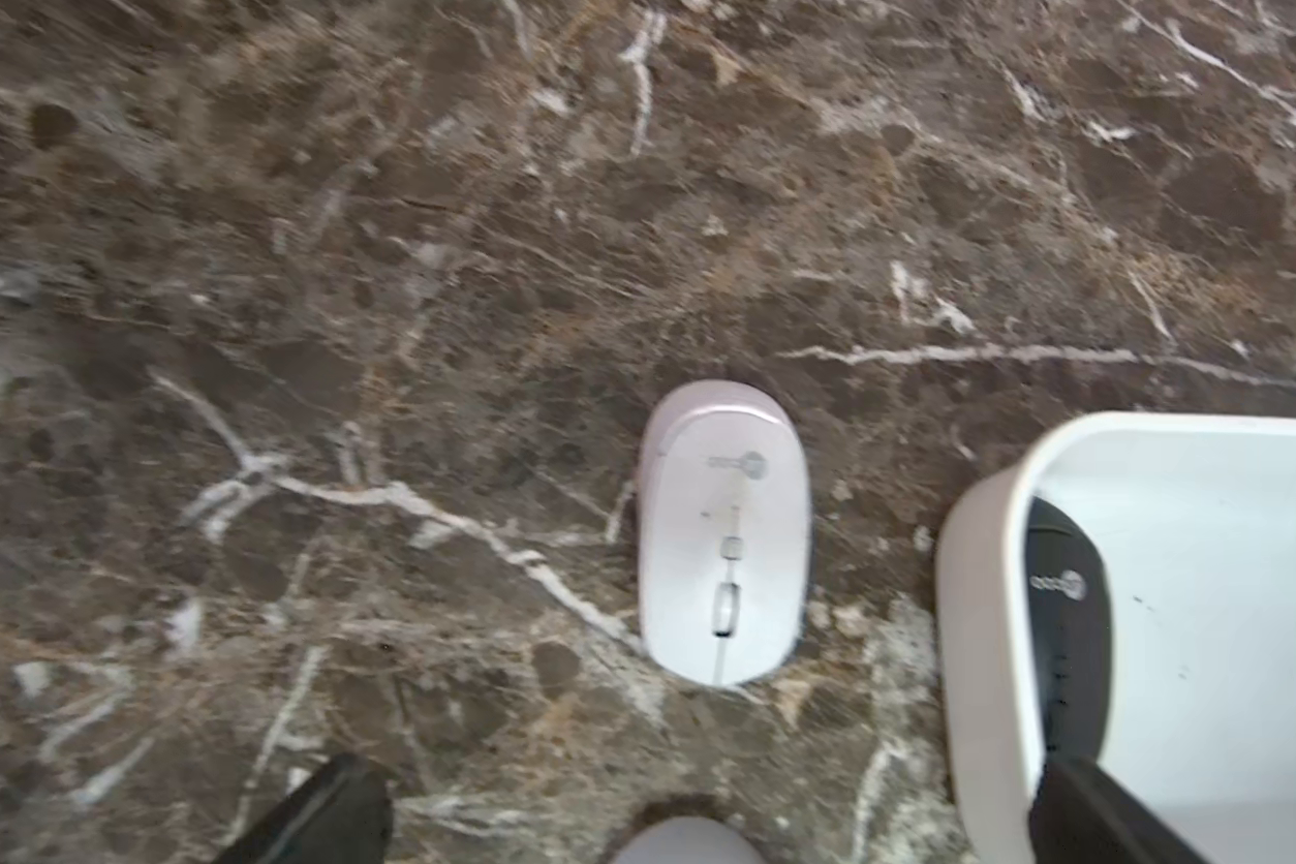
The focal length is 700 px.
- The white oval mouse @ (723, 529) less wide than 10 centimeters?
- yes
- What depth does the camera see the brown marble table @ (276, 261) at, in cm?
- approx. 24.6 centimeters
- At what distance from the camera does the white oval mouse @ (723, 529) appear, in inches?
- approx. 9.0 inches
